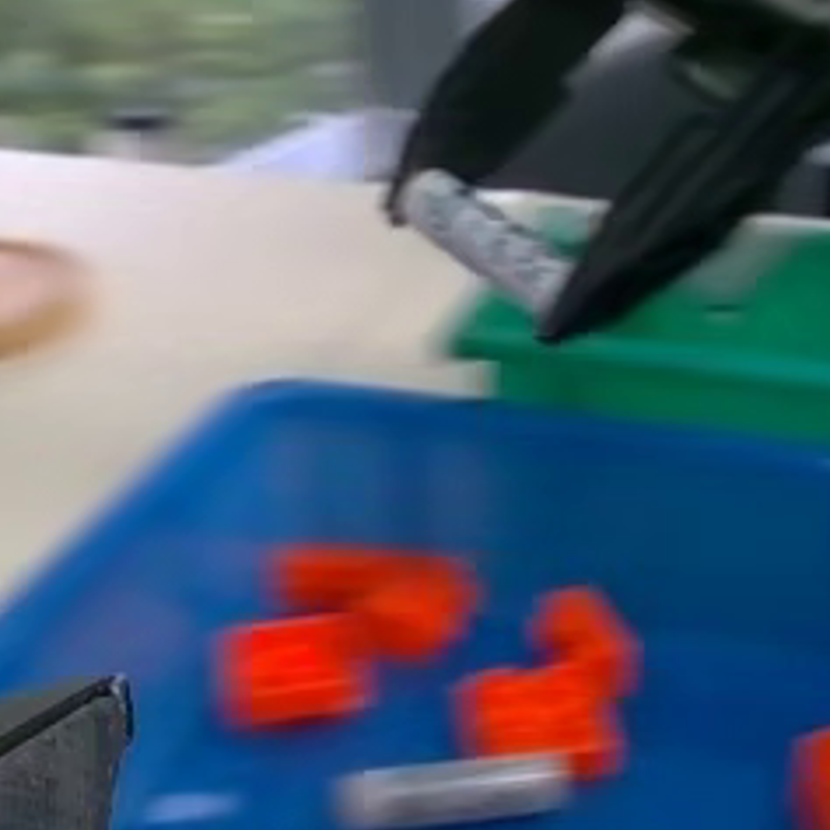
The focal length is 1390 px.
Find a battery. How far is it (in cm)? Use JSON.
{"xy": [471, 789], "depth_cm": 29.9}
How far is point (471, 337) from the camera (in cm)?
34.8
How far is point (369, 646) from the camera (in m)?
0.36
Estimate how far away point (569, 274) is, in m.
0.30
